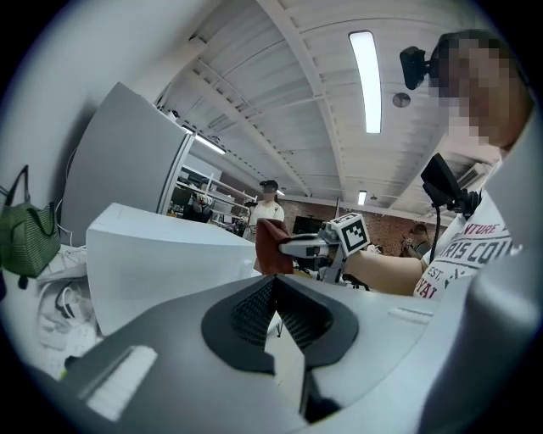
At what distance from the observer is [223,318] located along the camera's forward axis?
0.049 meters

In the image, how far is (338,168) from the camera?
2.665 m

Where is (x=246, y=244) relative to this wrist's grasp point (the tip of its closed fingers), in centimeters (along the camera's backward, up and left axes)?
(-29.8, -4.4, 9.0)

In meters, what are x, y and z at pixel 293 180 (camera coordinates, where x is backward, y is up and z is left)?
(-4.100, 1.147, -0.731)

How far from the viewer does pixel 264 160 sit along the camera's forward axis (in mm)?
3716

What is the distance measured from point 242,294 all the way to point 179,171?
0.831 meters

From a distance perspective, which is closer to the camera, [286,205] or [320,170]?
[320,170]

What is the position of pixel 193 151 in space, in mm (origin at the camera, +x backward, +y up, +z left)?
(-3363, 1967, 2402)

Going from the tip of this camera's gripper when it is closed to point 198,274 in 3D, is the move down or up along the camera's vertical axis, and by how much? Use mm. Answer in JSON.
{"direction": "down", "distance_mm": 93}

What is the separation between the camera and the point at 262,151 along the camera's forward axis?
3.219m

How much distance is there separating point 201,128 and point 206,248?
366.3 centimetres

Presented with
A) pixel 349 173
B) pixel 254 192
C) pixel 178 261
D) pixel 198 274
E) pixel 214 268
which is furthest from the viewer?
pixel 254 192

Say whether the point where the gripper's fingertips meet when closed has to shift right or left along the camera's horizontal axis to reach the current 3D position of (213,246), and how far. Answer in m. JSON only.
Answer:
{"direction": "left", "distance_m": 0.153}

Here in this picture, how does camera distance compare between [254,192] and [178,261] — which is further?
[254,192]

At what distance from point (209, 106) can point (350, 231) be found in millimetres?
3028

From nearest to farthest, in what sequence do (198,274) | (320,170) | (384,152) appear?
1. (198,274)
2. (384,152)
3. (320,170)

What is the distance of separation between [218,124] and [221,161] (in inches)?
66.05

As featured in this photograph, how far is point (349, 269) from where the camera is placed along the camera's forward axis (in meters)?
0.242

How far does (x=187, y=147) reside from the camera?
25.22 inches

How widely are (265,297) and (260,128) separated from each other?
295.1 centimetres

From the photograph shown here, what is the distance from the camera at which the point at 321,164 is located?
122.01 inches

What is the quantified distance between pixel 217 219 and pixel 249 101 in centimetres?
295.2

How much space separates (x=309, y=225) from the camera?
4.377 meters

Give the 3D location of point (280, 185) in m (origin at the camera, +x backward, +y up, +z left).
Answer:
(-4.682, 1.106, -0.321)

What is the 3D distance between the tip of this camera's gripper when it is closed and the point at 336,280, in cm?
21.7

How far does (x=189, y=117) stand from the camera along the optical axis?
2.235 meters
